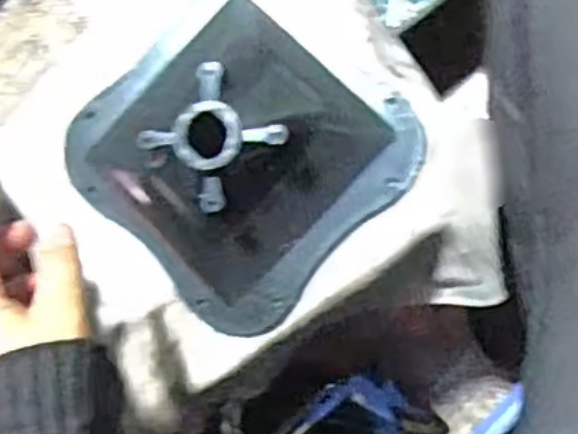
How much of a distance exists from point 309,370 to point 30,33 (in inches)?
16.73

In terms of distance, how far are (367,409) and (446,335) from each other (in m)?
0.10

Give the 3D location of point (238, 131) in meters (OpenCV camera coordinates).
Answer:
(-0.028, -0.047, 0.470)

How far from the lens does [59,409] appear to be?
14.99 inches

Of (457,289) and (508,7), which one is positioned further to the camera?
(457,289)

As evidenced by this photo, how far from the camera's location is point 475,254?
0.54 m

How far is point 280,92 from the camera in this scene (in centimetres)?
52.5

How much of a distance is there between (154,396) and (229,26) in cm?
24.1

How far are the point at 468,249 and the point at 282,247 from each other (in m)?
0.12

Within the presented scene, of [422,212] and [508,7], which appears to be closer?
[508,7]

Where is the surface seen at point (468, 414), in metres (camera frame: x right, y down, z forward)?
(0.161, 0.177, 0.762)

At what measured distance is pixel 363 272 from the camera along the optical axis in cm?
52.3

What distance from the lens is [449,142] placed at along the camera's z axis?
529mm

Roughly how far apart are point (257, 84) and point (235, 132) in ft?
0.23

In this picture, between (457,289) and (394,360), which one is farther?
(394,360)

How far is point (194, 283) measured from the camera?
0.54 metres

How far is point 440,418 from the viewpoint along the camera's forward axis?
0.76 m

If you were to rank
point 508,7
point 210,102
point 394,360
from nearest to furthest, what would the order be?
point 508,7 < point 210,102 < point 394,360

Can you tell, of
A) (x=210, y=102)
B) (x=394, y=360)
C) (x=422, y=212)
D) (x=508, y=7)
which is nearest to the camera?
(x=508, y=7)

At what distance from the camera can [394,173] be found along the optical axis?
515 millimetres

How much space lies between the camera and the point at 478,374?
0.76 meters

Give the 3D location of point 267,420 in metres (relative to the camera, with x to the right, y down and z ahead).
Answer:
(-0.019, 0.175, 0.728)

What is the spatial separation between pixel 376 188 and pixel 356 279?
5.7cm
